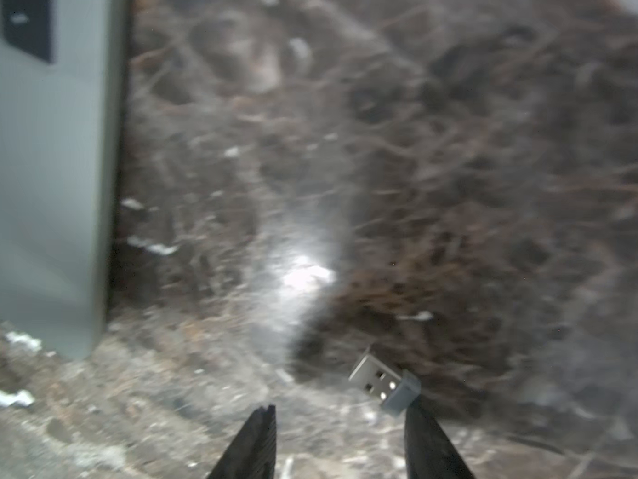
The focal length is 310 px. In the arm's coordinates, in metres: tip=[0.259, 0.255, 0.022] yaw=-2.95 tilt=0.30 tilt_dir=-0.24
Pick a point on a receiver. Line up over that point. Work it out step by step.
Receiver: at (385, 383)
Going straight down, the gripper lands at: (345, 395)
Error right in the picture ≈ 0.013 m
Error up in the picture ≈ 0.010 m
Picture right, in the arm's axes = (cos(yaw), sin(yaw)) = (cos(-2.95), sin(-2.95)) = (-0.982, -0.190)
Picture up, in the arm's axes = (-sin(yaw), cos(yaw)) = (0.190, -0.982)
Move = error right × picture right + error up × picture up = 0.013 × (-0.982, -0.190) + 0.010 × (0.190, -0.982) = (-0.011, -0.012) m
Target = tip + move = (0.259, 0.255) + (-0.011, -0.012) = (0.248, 0.243) m
Distance to move = √((-0.011)² + (-0.012)²) = 0.016 m
Lined up before the move (within 0.02 m)? 0.016 < 0.02, so yes
